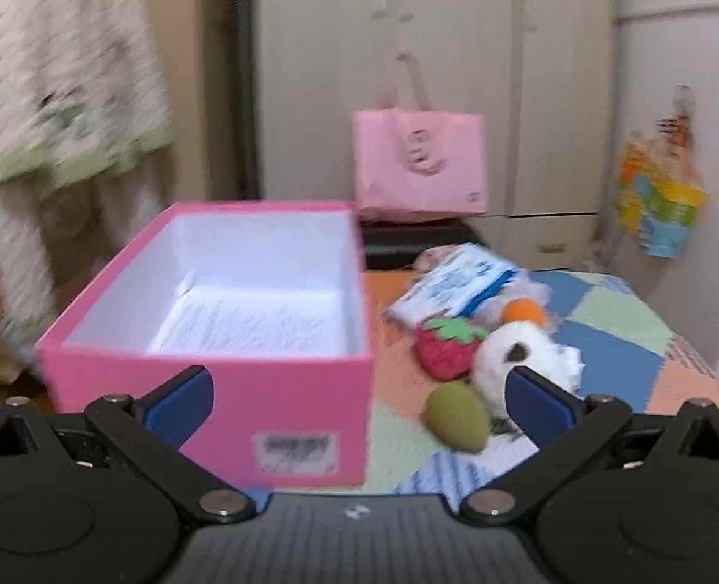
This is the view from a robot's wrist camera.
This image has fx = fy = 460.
Is point [680, 54] in excess of 0.43 m from the lens?
a: No
b: Yes
-> b
Estimate the camera's range to point [430, 417].
a: 0.165 m
b: 0.324 m
-> b
distance point [431, 16] and point [607, 444]
a: 0.120 m
b: 0.550 m
c: 0.257 m
d: 1.177 m
-> d
Length of the straight line joining point [330, 292] and point [430, 417]?
a: 0.385 m
b: 0.231 m
-> b
Range to point [607, 444]?
a: 0.051 m
b: 0.076 m
-> b
Depth of point [330, 292] from the viewer?
a: 1.060 m
b: 0.518 m
-> b
Tell me the distance from the camera to point [396, 152].
a: 1.044 m
b: 1.661 m
-> a
Distance of point [580, 189] from the lens?
a: 1.272 m
b: 0.861 m
-> a
